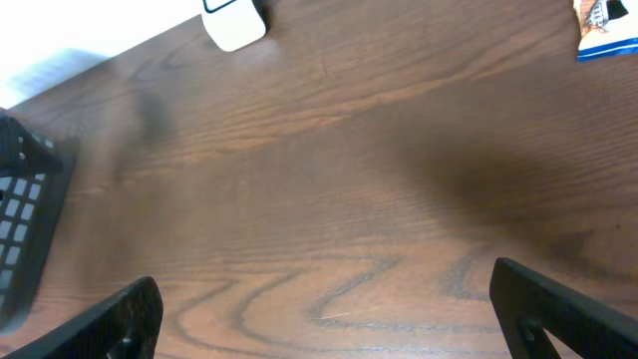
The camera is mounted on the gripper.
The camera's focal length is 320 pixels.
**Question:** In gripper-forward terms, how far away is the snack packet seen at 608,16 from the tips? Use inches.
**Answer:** 10.1 inches.

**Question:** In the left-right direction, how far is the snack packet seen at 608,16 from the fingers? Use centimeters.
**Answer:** 26.4 centimeters to the right.

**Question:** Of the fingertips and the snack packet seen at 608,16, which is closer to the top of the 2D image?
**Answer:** The snack packet seen at 608,16.

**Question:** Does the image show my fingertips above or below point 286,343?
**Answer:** Above.

